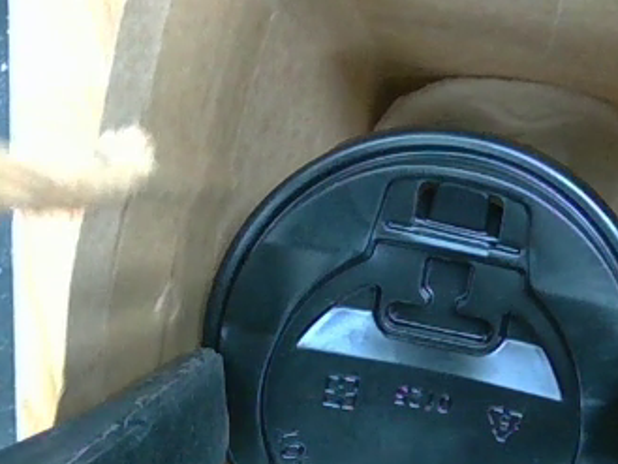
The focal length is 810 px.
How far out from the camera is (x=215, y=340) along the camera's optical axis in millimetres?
148

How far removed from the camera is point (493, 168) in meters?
0.14

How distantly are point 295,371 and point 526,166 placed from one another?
55 millimetres

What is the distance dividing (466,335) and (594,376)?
0.02 metres

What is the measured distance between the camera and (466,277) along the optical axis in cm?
13.9

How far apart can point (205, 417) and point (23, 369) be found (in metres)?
0.22

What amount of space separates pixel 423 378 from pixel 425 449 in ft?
0.04

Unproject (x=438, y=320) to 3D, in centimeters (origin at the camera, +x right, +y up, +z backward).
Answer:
(2.3, -1.6, -14.0)

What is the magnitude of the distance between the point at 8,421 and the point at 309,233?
23.6cm

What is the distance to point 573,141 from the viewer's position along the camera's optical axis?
0.883 ft

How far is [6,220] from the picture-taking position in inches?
13.27

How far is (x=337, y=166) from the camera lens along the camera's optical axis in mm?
144

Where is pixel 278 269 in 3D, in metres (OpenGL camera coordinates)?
(-0.005, -0.007, -0.144)

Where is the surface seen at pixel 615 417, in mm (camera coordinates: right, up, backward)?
(54, -33, -134)

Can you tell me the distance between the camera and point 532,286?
135 mm

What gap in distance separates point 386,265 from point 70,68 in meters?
0.22

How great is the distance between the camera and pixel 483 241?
0.14m

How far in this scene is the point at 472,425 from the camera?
0.460 feet
